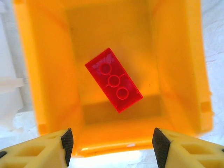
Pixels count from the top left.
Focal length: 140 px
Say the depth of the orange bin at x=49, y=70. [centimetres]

Estimated at 10 centimetres.

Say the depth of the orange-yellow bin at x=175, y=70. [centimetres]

Estimated at 11 centimetres.

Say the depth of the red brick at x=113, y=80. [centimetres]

Estimated at 14 centimetres.

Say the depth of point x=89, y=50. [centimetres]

Estimated at 16 centimetres.

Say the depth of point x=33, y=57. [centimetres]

Estimated at 9 centimetres.

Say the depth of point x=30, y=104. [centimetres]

Estimated at 18 centimetres.

